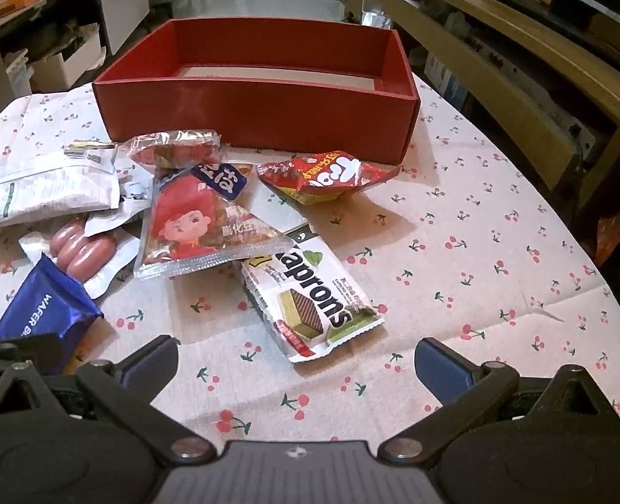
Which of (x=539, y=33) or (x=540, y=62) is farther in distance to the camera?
(x=540, y=62)

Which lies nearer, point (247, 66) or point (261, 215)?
point (261, 215)

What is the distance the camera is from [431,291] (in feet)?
0.771

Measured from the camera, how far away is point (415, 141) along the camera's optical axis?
34.1 cm

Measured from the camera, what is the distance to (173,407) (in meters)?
0.176

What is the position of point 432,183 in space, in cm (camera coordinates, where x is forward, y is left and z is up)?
(30.3, -10.7, 6.0)

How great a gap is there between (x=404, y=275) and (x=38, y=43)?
3.344 feet

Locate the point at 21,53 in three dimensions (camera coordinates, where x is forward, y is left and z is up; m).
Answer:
(0.501, 0.611, 0.430)

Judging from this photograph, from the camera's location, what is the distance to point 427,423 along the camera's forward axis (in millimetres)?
63

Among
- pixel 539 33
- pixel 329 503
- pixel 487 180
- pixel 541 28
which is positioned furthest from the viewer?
pixel 541 28

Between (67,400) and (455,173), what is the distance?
335 mm

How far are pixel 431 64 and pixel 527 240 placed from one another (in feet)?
2.178

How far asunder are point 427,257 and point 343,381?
11.1cm

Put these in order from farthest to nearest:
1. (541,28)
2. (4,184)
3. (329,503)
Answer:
(541,28)
(4,184)
(329,503)

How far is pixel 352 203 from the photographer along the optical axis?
0.917 feet

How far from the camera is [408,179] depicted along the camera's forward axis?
0.303 m

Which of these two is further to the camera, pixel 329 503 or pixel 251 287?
pixel 251 287

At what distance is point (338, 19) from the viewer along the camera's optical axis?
149.9cm

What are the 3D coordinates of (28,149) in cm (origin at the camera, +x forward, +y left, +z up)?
(30.8, 31.7, 11.8)

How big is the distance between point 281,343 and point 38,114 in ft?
1.382

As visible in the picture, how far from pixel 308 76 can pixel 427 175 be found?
0.673 ft

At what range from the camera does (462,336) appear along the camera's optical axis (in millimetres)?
216

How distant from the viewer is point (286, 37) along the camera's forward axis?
0.387 meters
